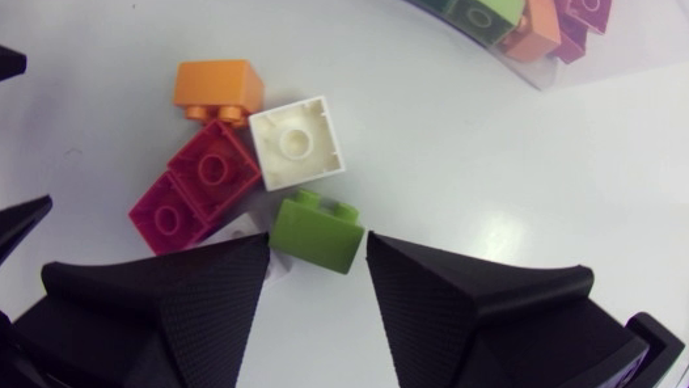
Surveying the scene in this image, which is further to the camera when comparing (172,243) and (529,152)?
(529,152)

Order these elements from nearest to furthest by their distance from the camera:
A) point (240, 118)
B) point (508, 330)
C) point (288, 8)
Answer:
point (508, 330), point (240, 118), point (288, 8)

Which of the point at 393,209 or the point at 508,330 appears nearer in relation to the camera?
the point at 508,330

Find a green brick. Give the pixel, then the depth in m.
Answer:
(318, 232), 0.122 m

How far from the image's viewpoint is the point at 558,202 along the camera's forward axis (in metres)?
0.142

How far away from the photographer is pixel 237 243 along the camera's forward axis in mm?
103

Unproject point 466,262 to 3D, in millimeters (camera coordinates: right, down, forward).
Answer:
(36, 21, 80)

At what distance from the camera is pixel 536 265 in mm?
143

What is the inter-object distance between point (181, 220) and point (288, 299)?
63 mm

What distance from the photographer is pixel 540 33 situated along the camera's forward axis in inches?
3.79

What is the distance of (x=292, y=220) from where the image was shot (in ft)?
0.399

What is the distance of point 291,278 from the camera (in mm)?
138

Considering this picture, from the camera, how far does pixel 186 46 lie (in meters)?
0.131

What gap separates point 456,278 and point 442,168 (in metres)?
0.082

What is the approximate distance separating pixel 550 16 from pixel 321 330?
176mm

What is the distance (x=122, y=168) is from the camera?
132 millimetres

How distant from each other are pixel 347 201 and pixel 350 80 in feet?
0.188

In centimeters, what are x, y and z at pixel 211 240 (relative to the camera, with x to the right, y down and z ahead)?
(-5.5, 2.1, 11.6)
